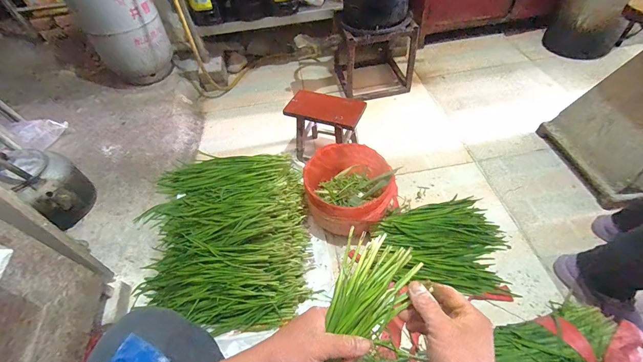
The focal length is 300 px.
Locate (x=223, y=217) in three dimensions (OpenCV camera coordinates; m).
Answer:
(-0.314, 0.117, 0.955)

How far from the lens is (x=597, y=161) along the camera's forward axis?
3.273 feet

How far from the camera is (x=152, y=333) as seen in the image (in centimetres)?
40.6

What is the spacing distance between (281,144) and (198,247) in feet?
1.98

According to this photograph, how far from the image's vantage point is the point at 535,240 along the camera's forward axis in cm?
94.4

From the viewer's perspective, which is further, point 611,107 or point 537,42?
point 537,42

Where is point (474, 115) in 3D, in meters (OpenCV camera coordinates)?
(0.683, -0.294, 1.332)

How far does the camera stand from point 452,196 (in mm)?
1081

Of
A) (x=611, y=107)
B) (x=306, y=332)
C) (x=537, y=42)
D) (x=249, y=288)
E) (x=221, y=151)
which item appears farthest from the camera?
(x=537, y=42)

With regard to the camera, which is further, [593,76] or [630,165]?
[593,76]

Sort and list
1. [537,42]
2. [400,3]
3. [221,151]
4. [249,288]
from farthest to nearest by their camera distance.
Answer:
[537,42], [221,151], [400,3], [249,288]

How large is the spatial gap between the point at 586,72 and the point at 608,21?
23.6 centimetres

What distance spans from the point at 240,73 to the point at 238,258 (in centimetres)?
123.1

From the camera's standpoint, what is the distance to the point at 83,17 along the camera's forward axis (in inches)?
56.61

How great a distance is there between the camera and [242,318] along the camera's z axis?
825mm

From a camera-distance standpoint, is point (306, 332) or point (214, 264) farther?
point (214, 264)

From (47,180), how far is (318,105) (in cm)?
91.8

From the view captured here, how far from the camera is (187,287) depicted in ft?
2.90

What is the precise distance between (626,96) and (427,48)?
0.97m

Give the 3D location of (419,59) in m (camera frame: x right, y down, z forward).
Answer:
(0.533, -0.662, 1.629)

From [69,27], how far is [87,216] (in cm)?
119.9

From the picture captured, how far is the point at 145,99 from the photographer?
4.843 ft

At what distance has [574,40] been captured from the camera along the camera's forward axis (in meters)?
1.50
